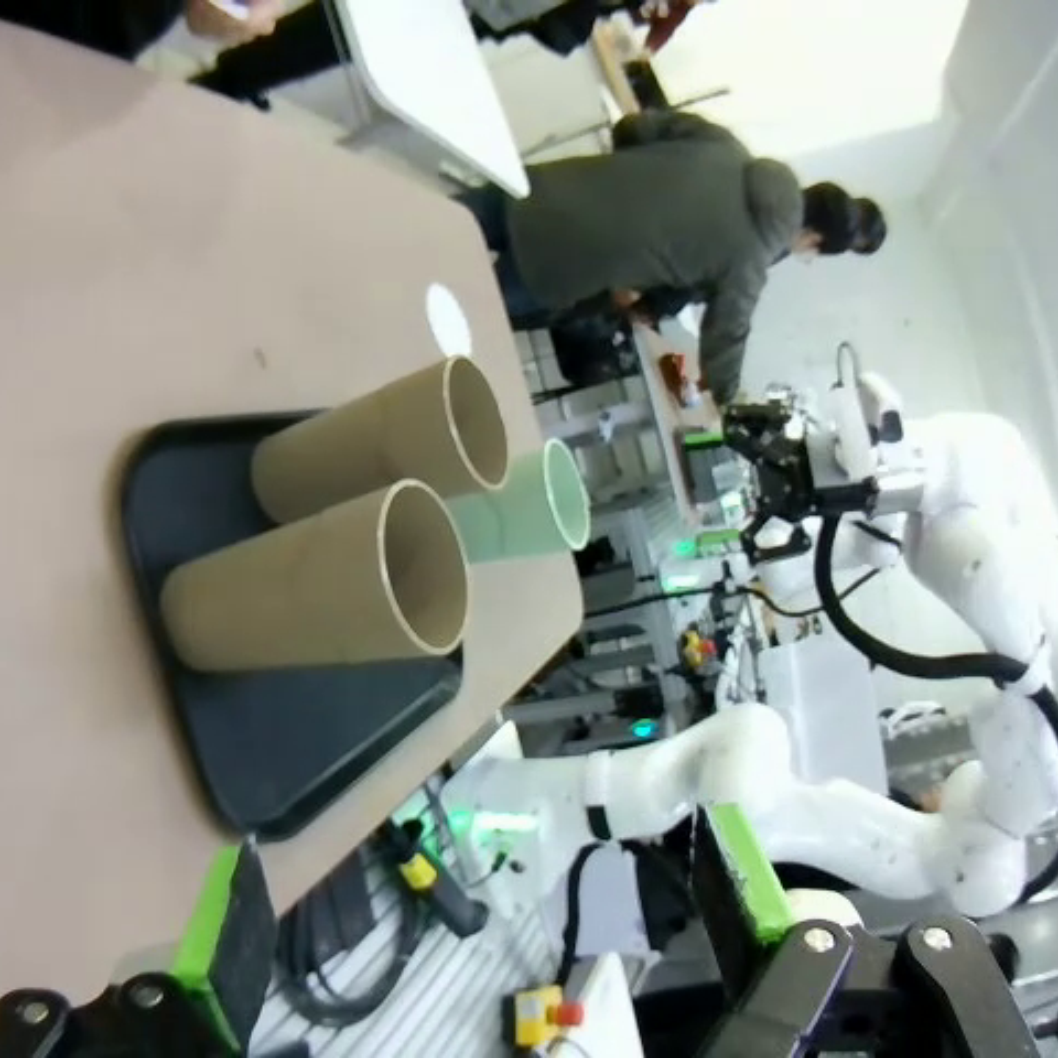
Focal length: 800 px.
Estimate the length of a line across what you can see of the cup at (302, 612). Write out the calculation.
Physical size ≈ 15.7 cm
Opposite edges: (181, 658), (462, 552)
Size in pixels = √((462 - 181)² + (658 - 552)²) = 300 px
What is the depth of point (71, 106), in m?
0.425
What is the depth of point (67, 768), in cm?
34.8
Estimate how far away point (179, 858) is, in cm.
38.7
